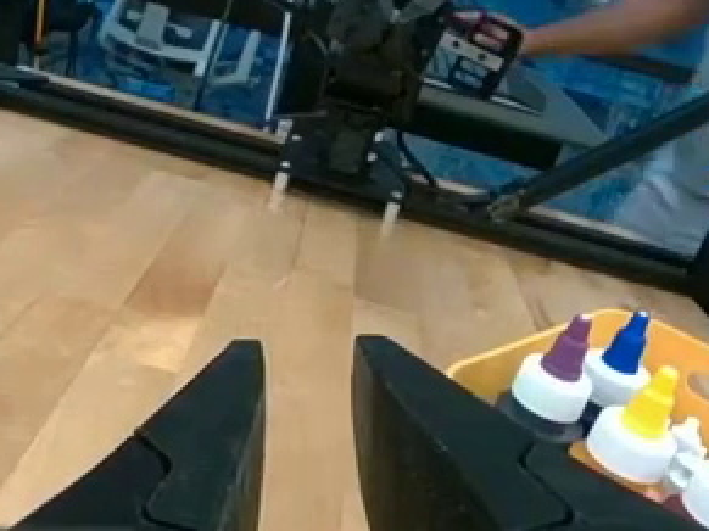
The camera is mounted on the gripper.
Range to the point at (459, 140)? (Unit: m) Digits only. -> 1.133
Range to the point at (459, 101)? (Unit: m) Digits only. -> 1.122
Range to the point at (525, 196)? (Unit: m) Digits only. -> 0.792
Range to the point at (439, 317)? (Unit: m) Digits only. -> 0.588
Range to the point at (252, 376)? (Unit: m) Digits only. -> 0.090
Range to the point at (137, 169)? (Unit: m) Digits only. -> 0.692
